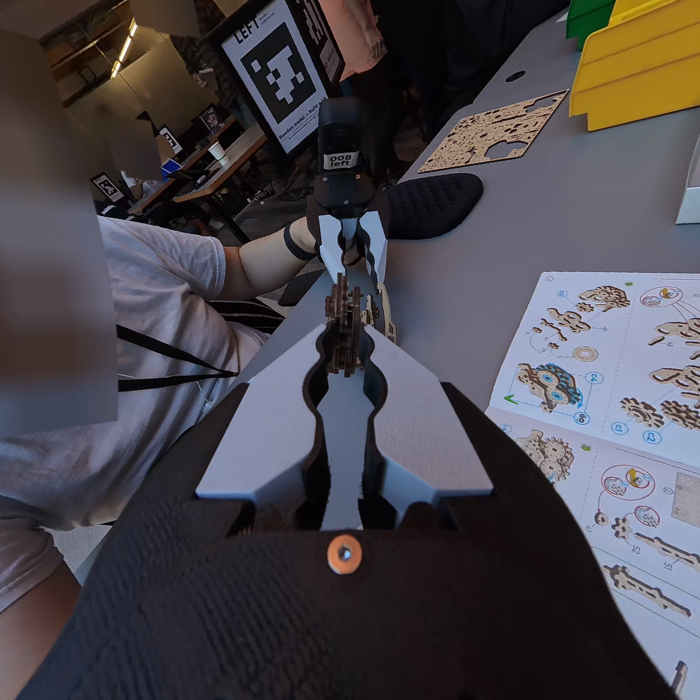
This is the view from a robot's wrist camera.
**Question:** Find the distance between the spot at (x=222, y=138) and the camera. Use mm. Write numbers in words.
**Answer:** three thousand four hundred fourteen millimetres

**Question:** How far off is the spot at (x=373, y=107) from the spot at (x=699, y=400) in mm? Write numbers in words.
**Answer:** one thousand seven hundred forty-eight millimetres

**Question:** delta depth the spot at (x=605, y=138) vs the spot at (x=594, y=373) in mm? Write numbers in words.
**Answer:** one hundred forty-three millimetres

